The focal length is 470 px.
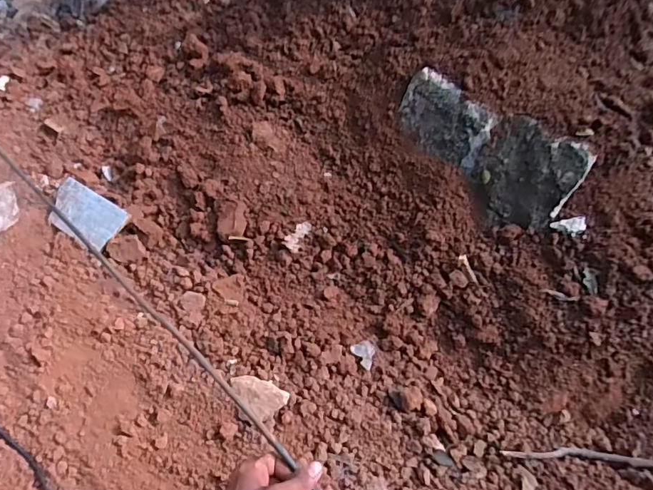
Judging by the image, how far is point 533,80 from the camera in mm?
897

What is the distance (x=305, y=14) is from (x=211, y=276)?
0.674m

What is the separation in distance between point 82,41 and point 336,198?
3.065ft

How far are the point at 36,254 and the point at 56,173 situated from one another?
0.766ft

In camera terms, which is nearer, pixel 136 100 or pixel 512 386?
pixel 512 386

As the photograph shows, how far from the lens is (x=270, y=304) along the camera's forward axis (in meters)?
0.843

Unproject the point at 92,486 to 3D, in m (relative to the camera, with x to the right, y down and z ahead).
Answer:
(-0.317, 0.326, 0.611)

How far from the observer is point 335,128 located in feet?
3.195

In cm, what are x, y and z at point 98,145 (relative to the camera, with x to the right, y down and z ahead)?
(-53.2, -23.2, 106.8)

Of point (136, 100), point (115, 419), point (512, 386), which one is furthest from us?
point (136, 100)

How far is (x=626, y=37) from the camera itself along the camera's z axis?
3.327 ft

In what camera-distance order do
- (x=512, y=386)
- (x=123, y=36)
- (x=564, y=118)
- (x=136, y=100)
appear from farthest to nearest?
(x=123, y=36) → (x=136, y=100) → (x=564, y=118) → (x=512, y=386)

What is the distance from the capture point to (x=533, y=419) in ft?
2.405

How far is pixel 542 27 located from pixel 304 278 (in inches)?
27.32

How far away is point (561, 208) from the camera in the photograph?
2.779 ft

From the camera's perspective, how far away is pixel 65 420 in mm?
662

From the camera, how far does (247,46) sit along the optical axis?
1.097 metres

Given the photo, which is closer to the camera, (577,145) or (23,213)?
(577,145)

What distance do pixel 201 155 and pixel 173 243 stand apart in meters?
0.200

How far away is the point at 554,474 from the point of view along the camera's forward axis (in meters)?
0.662

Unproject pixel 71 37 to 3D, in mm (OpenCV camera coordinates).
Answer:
(-744, -604, 1338)

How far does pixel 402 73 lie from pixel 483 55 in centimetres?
15.4

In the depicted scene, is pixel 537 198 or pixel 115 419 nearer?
pixel 115 419
